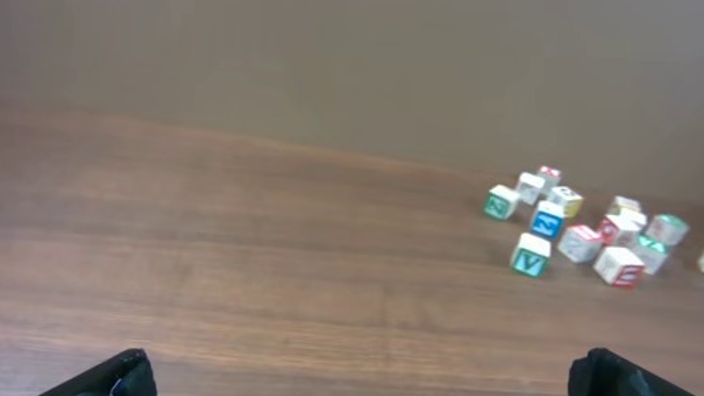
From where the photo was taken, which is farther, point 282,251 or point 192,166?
point 192,166

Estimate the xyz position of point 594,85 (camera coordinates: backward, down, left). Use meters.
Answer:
(-0.598, -0.156, -0.334)

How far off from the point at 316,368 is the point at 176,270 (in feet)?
0.485

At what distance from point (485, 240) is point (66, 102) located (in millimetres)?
563

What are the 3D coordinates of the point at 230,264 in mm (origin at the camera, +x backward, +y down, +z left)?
(-385, 58, 105)

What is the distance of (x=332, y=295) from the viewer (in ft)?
1.218

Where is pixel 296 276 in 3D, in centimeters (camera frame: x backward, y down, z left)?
(-38.5, 6.9, 4.8)

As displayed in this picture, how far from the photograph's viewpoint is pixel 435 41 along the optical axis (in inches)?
22.31

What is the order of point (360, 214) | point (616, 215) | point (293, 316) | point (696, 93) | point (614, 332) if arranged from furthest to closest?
point (696, 93) > point (616, 215) > point (360, 214) > point (614, 332) > point (293, 316)

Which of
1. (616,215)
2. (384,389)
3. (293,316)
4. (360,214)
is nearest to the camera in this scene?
(384,389)

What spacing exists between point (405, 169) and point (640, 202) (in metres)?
0.386

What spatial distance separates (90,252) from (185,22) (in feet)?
1.038

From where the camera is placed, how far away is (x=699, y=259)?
0.539 m

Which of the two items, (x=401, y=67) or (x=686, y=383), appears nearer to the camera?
(x=686, y=383)

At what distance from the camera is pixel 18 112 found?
566 millimetres

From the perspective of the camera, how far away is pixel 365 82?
1.943 ft

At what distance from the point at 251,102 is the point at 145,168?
0.550ft

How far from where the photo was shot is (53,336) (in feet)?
0.963

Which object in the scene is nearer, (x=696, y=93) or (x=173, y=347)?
(x=173, y=347)

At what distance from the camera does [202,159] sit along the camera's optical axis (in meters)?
0.541

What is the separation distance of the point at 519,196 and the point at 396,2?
281 mm

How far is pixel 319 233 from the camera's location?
1.476ft

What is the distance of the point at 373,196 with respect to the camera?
536mm
